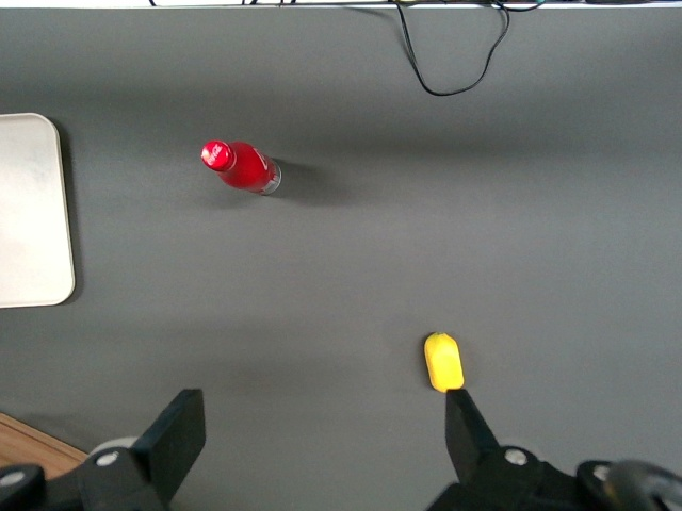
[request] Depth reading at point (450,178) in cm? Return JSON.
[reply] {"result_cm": 59.8}
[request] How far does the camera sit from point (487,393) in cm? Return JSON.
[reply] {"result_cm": 63.0}
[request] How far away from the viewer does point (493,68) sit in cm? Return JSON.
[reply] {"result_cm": 58.3}
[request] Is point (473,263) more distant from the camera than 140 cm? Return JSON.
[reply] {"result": false}
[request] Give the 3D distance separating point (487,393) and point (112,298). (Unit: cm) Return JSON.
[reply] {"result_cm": 56.8}
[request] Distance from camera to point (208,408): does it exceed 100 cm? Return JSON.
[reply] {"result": false}
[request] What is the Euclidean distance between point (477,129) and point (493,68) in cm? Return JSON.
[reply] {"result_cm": 8.3}
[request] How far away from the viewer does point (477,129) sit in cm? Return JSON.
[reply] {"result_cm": 59.1}
